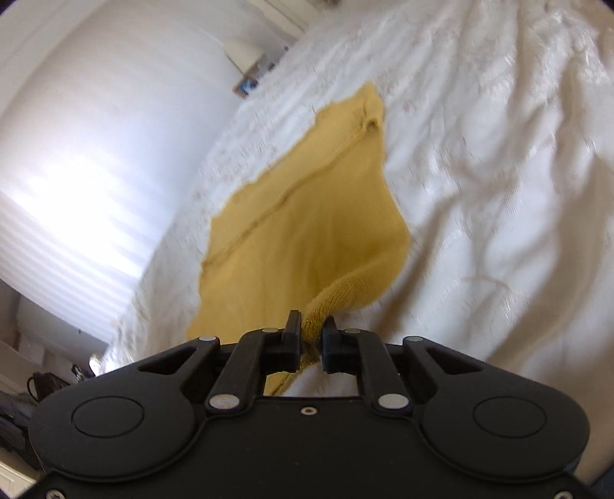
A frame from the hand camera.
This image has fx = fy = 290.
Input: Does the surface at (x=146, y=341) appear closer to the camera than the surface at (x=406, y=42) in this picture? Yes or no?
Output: no
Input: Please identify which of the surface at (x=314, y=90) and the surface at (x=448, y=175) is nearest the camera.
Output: surface at (x=448, y=175)
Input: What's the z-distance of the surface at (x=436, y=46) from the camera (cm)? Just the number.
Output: 32.4
